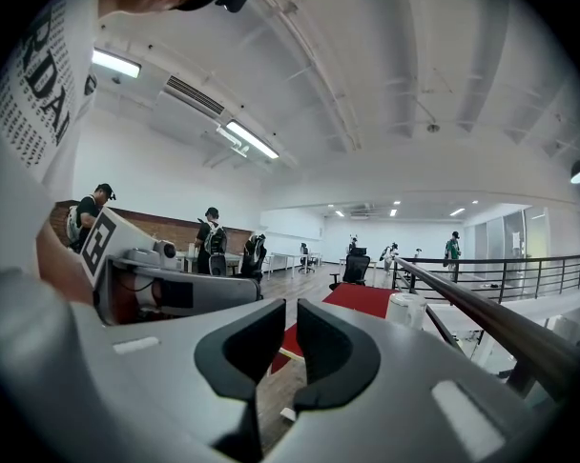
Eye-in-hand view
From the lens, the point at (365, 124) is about 2.1 m away.
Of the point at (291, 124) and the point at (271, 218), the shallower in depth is the point at (291, 124).
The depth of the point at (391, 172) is 2.3 m.
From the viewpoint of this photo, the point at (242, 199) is 3.6 m away.
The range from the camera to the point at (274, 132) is 2.5 m.
